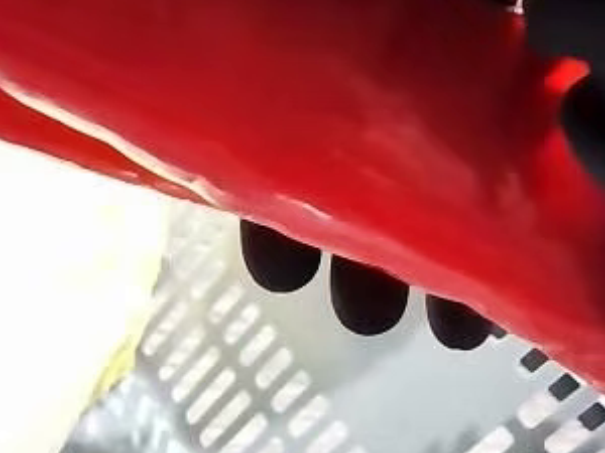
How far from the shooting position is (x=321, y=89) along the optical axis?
8.3cm

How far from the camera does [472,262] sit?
0.08 meters

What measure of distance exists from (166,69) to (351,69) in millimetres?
24

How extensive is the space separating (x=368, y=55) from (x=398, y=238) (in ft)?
0.08

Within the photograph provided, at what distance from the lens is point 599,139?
0.06 metres

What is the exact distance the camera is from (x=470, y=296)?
0.285 feet

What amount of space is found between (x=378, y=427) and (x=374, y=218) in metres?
0.18

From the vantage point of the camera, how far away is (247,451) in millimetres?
273

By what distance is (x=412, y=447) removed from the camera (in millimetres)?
230

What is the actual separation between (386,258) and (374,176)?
1.3 centimetres

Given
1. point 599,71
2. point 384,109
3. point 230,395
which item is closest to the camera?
point 599,71

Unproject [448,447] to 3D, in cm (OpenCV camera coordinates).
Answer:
(5.5, 8.5, 22.1)

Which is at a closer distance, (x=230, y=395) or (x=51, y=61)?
(x=51, y=61)

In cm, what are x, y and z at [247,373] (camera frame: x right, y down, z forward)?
(-2.4, 6.6, 27.8)

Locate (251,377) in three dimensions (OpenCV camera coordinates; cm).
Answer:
(-2.2, 6.7, 27.7)

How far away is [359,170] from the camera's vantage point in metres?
0.08

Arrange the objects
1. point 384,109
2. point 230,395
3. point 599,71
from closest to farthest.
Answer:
1. point 599,71
2. point 384,109
3. point 230,395

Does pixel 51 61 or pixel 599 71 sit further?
pixel 51 61

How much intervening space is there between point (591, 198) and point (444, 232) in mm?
21

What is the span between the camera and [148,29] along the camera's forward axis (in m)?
0.09

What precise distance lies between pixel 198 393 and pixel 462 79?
241mm

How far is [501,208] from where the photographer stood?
0.08 metres
